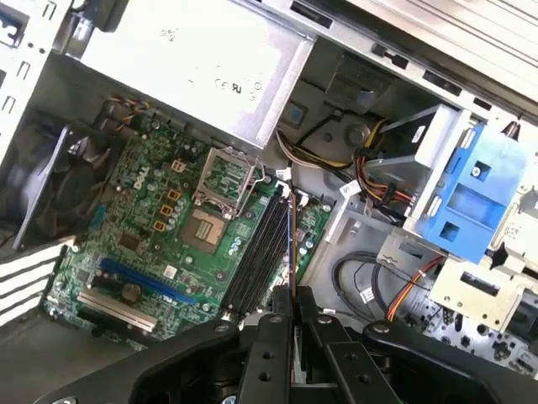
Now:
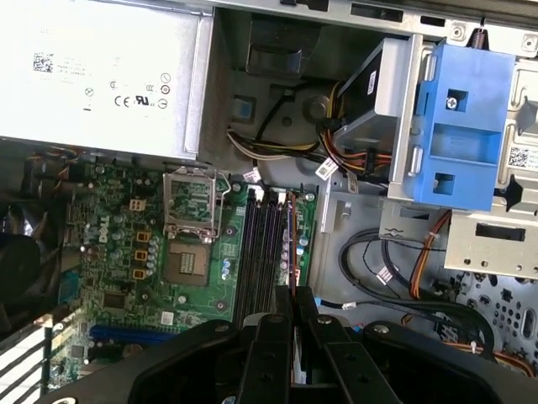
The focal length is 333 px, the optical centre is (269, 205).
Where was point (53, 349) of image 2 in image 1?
[62, 267]
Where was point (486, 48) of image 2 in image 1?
[515, 138]
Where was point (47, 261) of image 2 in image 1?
[94, 189]
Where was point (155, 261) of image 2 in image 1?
[176, 219]
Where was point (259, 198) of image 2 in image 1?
[284, 195]
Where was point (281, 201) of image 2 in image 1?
[302, 203]
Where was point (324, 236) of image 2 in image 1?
[326, 245]
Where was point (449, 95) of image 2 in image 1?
[476, 165]
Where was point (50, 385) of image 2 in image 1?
[49, 297]
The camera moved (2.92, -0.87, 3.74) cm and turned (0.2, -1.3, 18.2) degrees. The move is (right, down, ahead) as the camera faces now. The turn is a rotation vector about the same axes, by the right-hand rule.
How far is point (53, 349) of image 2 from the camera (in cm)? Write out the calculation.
Same point in image 1: (62, 267)
Lens distortion: small
Corrected for the turn = (62, 267) rotated by (-0.2, 1.3, -18.2) degrees = (101, 327)
Parallax in x = 101 − 53 = 48 px
Pixels from centre = 101 − 269 = -168 px
Depth = (focal length × move right − pixels from centre × move ahead) / parallax = (333 × 2.92 − (-168) × 3.74) / 48 = (972.36 − (-628.32)) / 48 = 1600.68 / 48 = 33.3 cm
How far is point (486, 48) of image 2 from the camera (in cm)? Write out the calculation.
Same point in image 1: (515, 138)
Lens distortion: small
Corrected for the turn = (515, 138) rotated by (-0.2, 1.3, -18.2) degrees = (493, 62)
Parallax in y = 62 − 48 = 14 px
Pixels from centre = 62 − 205 = -143 px
Depth = (focal length × move down − pixels from centre × move ahead) / parallax = (333 × (-0.87) − (-143) × 3.74) / 14 = (-289.71 − (-534.82)) / 14 = 245.11 / 14 = 17.5 cm
